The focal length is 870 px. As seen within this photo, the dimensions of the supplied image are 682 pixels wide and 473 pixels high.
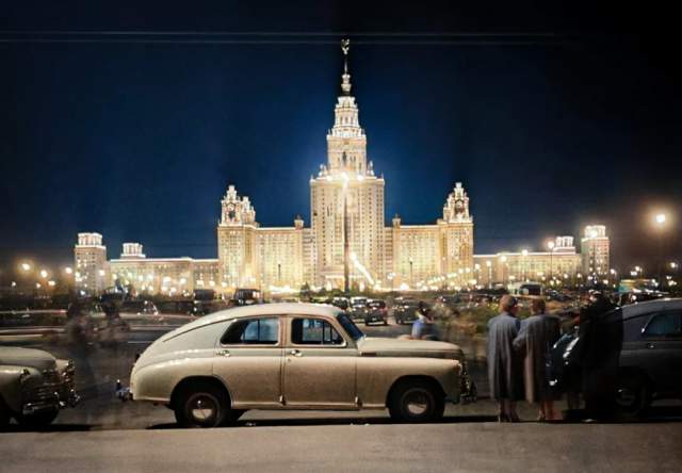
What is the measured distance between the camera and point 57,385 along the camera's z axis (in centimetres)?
1180

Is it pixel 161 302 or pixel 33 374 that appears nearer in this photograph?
pixel 33 374

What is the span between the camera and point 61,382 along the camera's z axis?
1190 cm

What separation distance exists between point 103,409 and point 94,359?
8.43 metres

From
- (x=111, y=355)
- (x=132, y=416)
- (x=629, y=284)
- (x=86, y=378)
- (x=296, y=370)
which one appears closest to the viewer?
(x=296, y=370)

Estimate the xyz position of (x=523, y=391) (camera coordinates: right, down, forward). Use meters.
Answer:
(2.41, 2.05, 11.45)

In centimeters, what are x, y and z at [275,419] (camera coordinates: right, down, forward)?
(-96, 268, 1273)

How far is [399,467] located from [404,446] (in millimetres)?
649

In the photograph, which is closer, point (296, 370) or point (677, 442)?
point (677, 442)

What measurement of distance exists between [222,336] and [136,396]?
1441mm

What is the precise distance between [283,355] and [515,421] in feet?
10.3

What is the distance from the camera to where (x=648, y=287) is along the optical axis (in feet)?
189

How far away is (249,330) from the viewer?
11.7m

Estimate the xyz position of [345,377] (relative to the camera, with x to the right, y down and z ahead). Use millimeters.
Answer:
(63, 1853, 11375)

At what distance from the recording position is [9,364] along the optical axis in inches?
452

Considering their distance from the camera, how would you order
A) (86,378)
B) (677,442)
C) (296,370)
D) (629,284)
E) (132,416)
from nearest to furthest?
1. (677,442)
2. (296,370)
3. (132,416)
4. (86,378)
5. (629,284)

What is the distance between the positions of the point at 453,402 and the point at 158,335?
70.3ft

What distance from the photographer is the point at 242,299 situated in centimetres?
5478

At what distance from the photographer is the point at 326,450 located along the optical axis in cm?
860

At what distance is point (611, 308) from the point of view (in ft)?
43.5

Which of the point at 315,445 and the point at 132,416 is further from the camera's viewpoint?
the point at 132,416

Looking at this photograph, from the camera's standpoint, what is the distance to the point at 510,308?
11773 millimetres

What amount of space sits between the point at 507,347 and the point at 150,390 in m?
4.80
